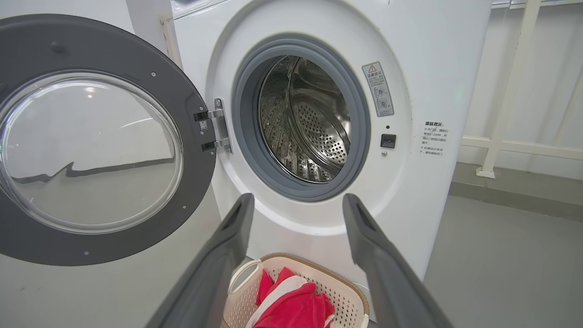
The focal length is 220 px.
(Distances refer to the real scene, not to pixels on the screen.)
Between the point at (418, 112) and the point at (463, 237), the distance is 708 mm.
The point at (425, 159) lies at roughly 323 mm from the camera.
For the point at (463, 237) versus the point at (57, 47), closer to the camera is the point at (57, 47).
The range from the camera to the point at (513, 256) is 668 mm.
In this photo, of the point at (429, 123) and the point at (228, 33), the more distant one is the point at (228, 33).
In camera coordinates, the point at (418, 112) has a depth of 305 mm.
